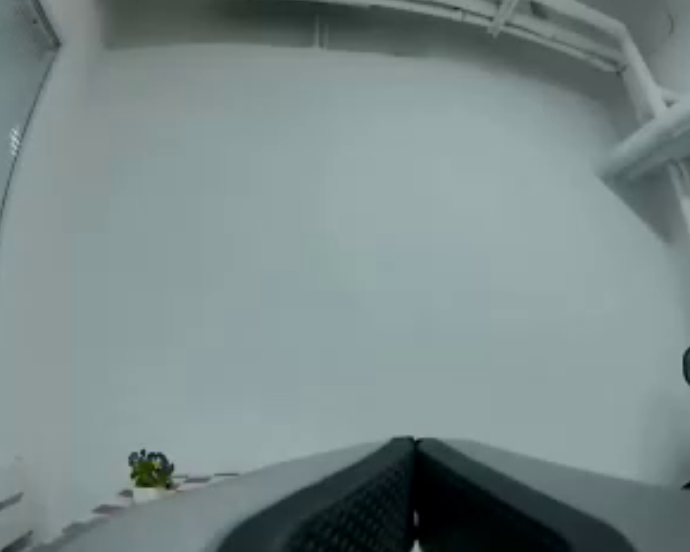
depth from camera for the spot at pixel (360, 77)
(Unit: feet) about 5.3 ft
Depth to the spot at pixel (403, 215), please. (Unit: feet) about 4.8 ft
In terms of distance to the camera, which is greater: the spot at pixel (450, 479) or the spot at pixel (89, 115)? the spot at pixel (89, 115)
